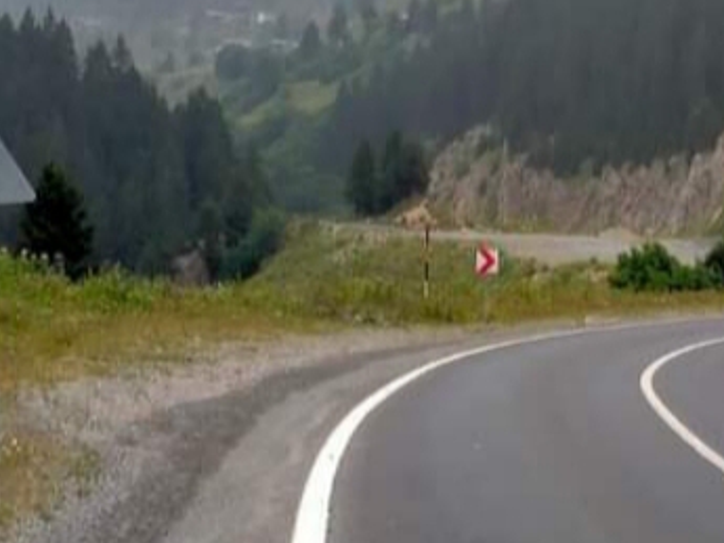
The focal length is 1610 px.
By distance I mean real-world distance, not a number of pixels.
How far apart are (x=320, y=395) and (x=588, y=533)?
33.0 ft

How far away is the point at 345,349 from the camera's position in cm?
2889

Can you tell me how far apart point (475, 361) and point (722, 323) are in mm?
15119

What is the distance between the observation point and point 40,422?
1557cm

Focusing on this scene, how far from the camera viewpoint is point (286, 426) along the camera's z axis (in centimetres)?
1689

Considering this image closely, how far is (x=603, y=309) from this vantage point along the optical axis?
44.8 meters

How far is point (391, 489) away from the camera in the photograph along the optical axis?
12407 mm

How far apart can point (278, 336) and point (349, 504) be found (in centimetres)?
1870

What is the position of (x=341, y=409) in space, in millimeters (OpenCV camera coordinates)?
(-217, 1572, 18618)

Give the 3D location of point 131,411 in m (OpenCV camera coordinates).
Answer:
(-2.33, 1.43, 17.07)

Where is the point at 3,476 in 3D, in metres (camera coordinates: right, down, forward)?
(-2.56, 1.48, 12.20)

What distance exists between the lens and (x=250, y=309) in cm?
3483

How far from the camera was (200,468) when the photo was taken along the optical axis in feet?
44.3

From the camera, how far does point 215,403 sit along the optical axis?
18534 mm

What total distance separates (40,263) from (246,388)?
12.0m

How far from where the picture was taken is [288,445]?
50.1 ft

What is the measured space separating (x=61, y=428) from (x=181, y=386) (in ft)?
15.9
